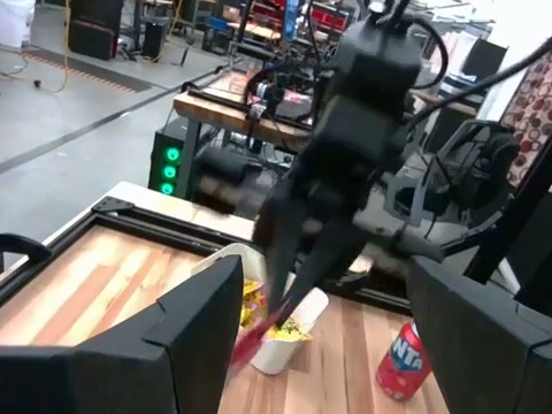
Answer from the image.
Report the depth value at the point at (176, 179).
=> I'd say 227.8cm.
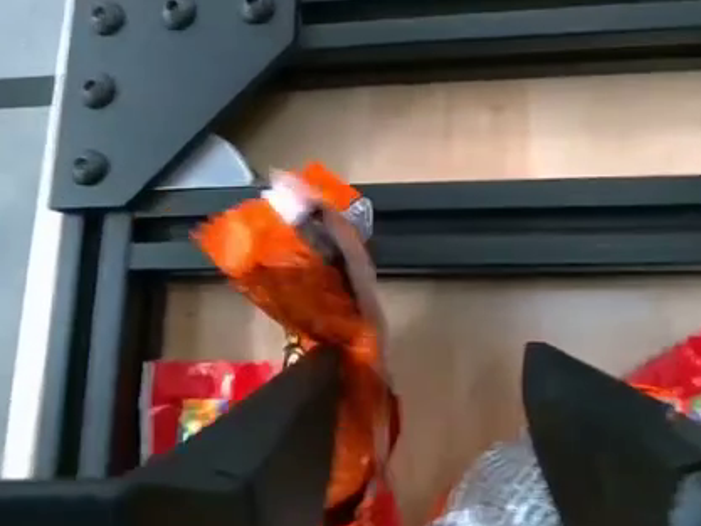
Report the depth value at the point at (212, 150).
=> I'd say 13.7cm.
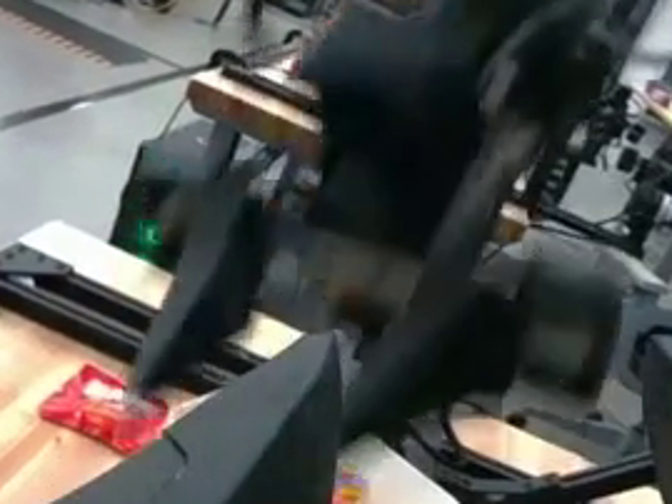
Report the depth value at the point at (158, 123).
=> I'd say 416.3cm.
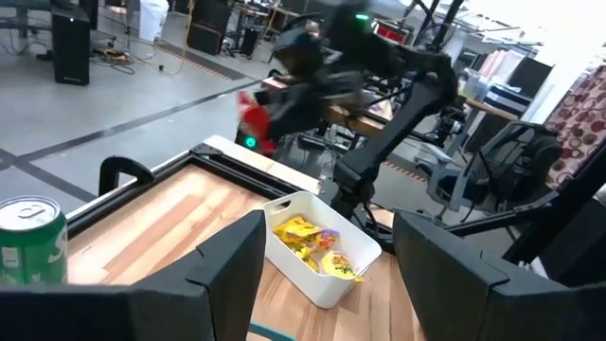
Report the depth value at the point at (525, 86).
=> I'd say 360.1cm.
